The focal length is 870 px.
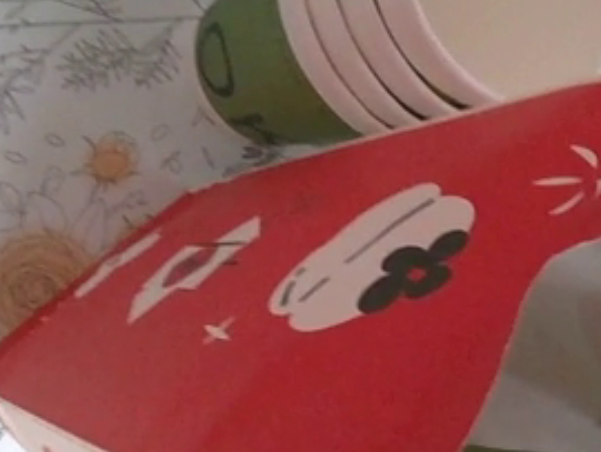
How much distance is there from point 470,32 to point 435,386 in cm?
21.0

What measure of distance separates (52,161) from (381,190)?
0.583ft

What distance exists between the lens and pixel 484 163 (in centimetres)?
16.4

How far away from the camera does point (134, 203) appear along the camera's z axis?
1.128 ft

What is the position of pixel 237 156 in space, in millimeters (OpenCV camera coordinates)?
(-25, -28, 367)

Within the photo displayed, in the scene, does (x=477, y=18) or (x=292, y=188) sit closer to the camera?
(x=292, y=188)

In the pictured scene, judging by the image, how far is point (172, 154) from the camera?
353mm

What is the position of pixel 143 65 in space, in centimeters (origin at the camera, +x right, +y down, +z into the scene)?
(-5.9, -6.1, 35.0)

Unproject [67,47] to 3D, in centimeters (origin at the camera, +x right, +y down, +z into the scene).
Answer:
(-8.4, -6.4, 33.6)

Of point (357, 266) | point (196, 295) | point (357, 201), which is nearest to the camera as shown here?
point (357, 266)

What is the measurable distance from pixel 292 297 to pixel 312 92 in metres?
0.120

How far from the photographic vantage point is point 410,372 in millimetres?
119

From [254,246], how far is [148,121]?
0.487 ft

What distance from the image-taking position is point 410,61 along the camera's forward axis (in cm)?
23.2

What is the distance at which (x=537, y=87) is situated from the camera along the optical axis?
9.92 inches

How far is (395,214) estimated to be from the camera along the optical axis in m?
0.171

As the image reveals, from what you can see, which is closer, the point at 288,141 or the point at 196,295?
the point at 196,295

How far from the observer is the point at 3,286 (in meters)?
0.318

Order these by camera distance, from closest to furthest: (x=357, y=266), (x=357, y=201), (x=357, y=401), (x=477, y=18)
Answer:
(x=357, y=401), (x=357, y=266), (x=357, y=201), (x=477, y=18)

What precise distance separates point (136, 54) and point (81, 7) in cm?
2.5

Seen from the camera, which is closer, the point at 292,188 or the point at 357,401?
the point at 357,401

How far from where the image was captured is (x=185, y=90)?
0.357 meters

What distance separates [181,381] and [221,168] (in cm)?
19.8
